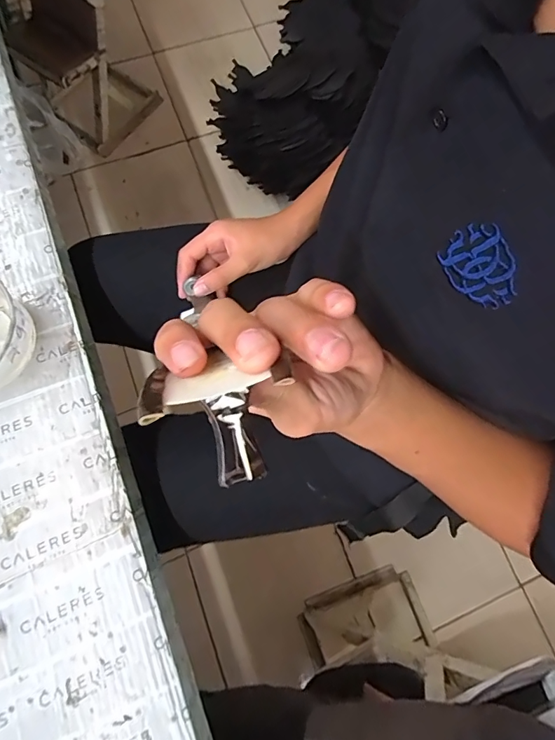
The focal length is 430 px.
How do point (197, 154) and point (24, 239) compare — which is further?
point (197, 154)

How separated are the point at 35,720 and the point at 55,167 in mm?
1031

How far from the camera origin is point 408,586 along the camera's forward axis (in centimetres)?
128.7

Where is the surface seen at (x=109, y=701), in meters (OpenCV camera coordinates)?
(-0.138, 0.261, 0.401)

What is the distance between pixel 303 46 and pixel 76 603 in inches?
65.81

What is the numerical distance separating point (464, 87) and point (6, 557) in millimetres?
487

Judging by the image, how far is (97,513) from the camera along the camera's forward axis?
0.415 meters

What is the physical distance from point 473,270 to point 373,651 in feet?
3.104

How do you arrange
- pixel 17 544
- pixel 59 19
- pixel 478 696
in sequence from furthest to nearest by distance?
pixel 59 19
pixel 478 696
pixel 17 544

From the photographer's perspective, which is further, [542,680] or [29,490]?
[542,680]

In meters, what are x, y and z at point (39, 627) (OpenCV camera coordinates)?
(-0.202, 0.208, 0.402)

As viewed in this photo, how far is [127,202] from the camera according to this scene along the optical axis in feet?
4.359

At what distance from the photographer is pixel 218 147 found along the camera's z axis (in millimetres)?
1294

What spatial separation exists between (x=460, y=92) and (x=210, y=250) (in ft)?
1.003

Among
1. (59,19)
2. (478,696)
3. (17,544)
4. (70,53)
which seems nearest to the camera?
(17,544)

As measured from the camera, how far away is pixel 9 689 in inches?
15.65

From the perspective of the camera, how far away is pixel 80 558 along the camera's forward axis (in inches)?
16.12

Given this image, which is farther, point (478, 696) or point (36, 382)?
point (478, 696)

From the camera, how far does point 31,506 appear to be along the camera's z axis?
0.412 meters

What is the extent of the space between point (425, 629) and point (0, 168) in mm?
1399

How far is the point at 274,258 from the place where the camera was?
17.66 inches

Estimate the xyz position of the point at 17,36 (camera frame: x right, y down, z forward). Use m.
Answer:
(-0.773, -0.997, 1.105)

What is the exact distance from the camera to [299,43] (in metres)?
1.366
